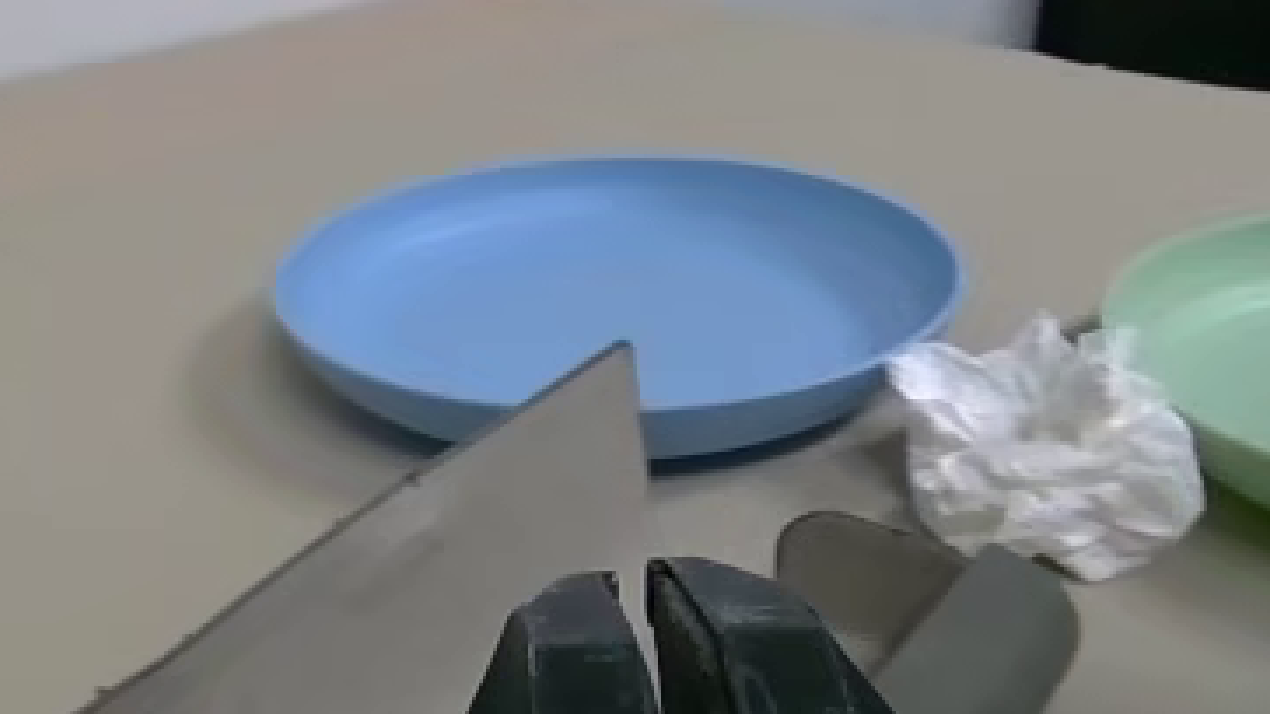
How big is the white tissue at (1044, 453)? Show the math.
True span ~ 5.1 cm
Edge pixels: (910, 486), (1182, 420)
Span in pixels = sqrt((1182 - 910)**2 + (486 - 420)**2) = 280 px
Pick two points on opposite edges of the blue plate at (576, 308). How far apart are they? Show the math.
True span ~ 17.0 cm
Edge pixels: (278, 308), (953, 308)
Span in pixels = 953 - 278 = 675 px
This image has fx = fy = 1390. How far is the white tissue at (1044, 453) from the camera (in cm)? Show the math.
Distance from the camera = focal length * true span / span in pixels = 1390 * 5.1 / 280 = 25.3 cm
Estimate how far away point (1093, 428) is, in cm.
26.1
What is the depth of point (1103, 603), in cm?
26.8
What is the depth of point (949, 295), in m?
0.338
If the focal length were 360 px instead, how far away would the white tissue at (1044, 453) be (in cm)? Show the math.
Distance from the camera = focal length * true span / span in pixels = 360 * 5.1 / 280 = 6.6 cm
